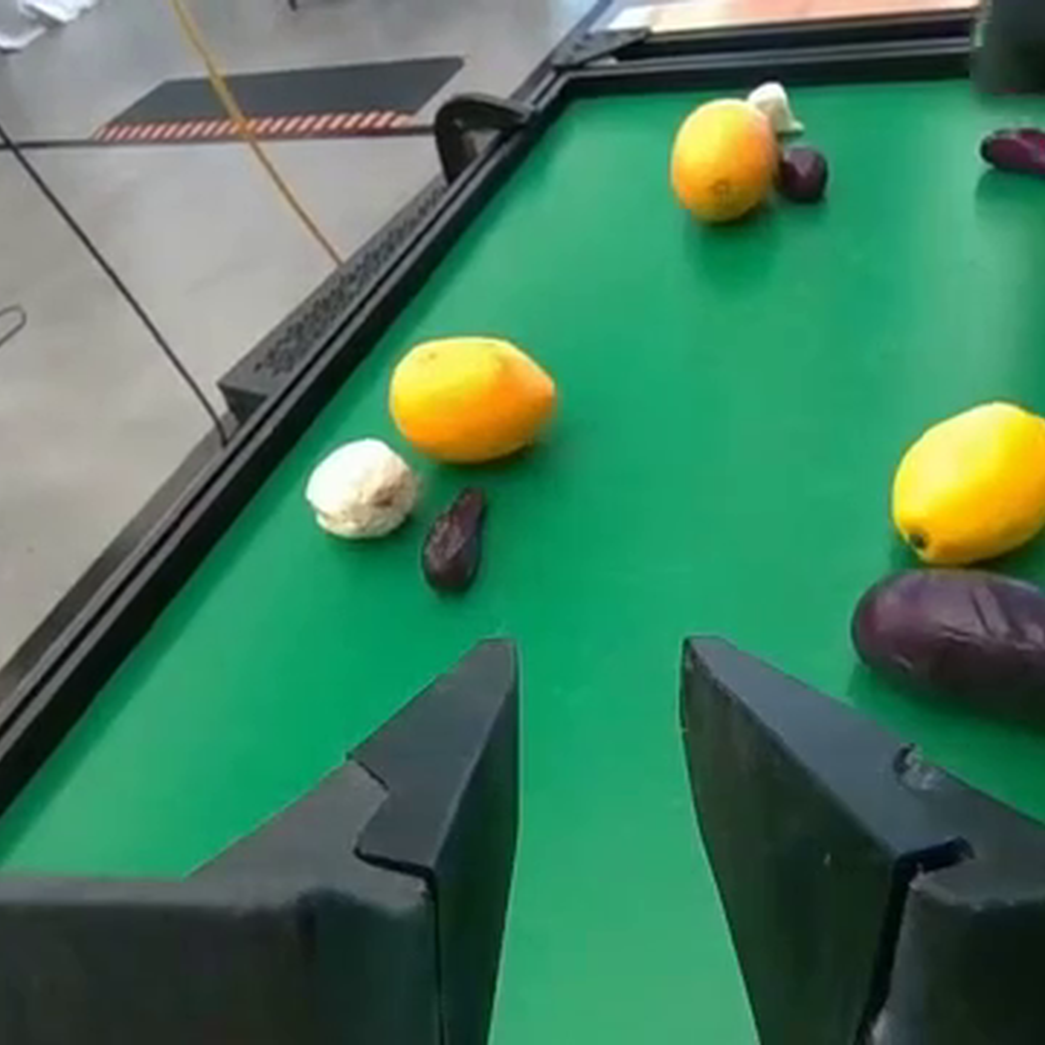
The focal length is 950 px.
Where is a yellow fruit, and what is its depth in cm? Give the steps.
Position in the image: (985, 468)
Opposite edges: (952, 420), (1008, 551)
Span in pixels = √((1008 − 952)² + (551 − 420)²) = 142 px
Physical span ≈ 5.0 cm
Distance = focal length × physical span / span in pixels = 950 × 5.0 / 142 = 33.5 cm
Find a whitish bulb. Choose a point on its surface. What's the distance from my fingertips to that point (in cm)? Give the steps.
Where the fingertips would meet: at (600, 696), depth ≈ 11.0 cm
Whitish bulb: at (361, 489), depth ≈ 40.7 cm
Ahead = object depth − fingertip depth = 40.7 − 11.0 = 29.7 cm
Right of the fingertips ≈ -7.6 cm
Down from the fingertips ≈ -3.8 cm
Total distance = √(ahead² + right² + down²) = √(29.7² + (-7.6)² + (-3.8)²) = 30.9 cm
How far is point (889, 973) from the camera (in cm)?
6.0
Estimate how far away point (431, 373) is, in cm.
41.9
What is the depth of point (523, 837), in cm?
31.5
